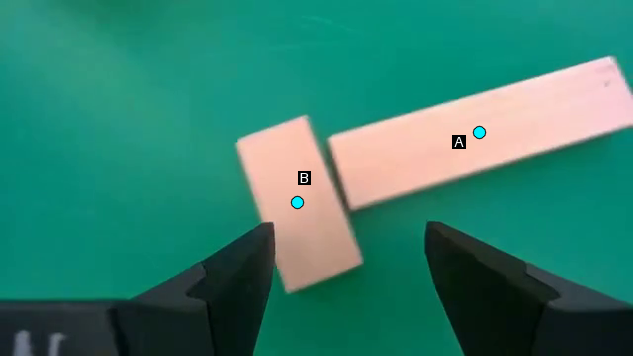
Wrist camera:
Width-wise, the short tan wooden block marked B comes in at 1.1 inches.
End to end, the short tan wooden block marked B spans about 2.2 inches.
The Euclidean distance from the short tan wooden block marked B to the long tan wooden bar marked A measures 2.7 inches.
